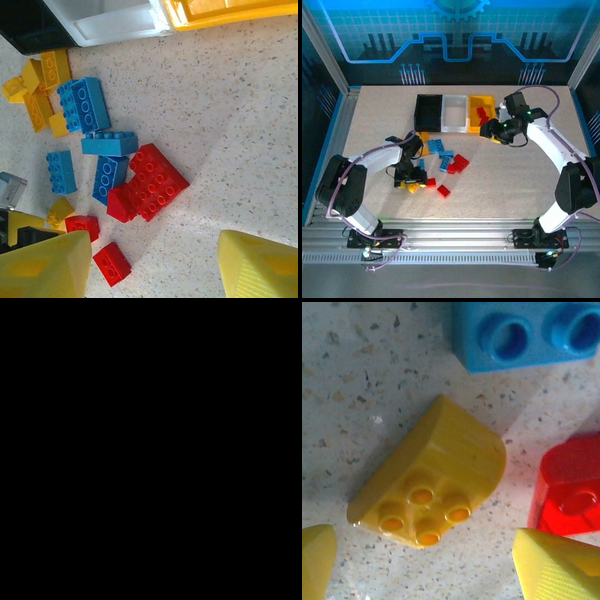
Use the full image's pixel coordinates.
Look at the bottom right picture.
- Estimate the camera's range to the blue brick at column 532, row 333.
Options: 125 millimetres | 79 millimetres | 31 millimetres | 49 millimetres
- 49 millimetres
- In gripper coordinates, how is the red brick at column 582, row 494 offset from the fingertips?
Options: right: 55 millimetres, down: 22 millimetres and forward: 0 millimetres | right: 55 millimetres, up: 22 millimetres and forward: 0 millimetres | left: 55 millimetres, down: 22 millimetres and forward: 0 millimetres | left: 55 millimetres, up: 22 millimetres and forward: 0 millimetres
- right: 55 millimetres, up: 22 millimetres and forward: 0 millimetres
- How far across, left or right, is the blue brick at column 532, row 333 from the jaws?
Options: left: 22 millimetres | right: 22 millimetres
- right: 22 millimetres
